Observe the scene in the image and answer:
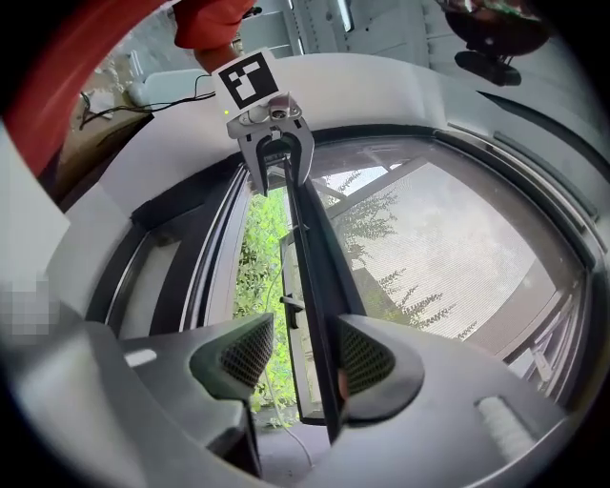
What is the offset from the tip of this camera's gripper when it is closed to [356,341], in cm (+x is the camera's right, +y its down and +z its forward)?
(3.5, -0.1, -4.0)

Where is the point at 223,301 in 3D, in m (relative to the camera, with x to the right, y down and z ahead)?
(-0.138, 0.097, 0.220)

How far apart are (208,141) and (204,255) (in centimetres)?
41.1

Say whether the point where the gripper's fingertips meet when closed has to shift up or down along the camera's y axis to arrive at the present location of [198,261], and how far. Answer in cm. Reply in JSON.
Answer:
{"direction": "up", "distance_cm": 3.2}

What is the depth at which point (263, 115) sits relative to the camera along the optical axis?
0.146 metres

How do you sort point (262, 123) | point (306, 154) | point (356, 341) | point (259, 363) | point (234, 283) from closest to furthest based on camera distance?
point (356, 341), point (259, 363), point (262, 123), point (306, 154), point (234, 283)

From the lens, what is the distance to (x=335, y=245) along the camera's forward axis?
0.126 meters

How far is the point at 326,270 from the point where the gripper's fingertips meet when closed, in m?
0.042

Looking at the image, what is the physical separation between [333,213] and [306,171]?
39.9 cm

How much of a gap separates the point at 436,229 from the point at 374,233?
195mm

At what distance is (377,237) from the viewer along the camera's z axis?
44.2 cm

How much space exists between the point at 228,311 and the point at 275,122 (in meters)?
0.310

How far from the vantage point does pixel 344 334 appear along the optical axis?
7.9 centimetres

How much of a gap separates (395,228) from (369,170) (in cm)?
25.6

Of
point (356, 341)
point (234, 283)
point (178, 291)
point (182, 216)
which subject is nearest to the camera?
point (356, 341)

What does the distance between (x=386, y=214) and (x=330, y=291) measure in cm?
46.6

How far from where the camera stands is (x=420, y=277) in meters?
0.312

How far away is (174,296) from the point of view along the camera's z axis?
0.135 metres

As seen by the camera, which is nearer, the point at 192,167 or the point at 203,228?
the point at 203,228

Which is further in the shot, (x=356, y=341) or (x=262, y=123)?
(x=262, y=123)

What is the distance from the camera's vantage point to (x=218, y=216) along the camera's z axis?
22.8 cm

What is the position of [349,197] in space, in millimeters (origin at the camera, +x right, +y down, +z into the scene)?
(184, -193, 563)

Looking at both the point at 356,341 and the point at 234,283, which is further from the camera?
the point at 234,283

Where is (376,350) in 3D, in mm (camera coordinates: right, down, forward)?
(32, 47, 52)

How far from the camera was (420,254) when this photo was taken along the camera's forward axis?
1.113ft

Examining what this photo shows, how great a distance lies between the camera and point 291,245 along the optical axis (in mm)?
681

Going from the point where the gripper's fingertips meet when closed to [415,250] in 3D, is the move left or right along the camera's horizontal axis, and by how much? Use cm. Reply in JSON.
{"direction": "right", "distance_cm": 32.2}
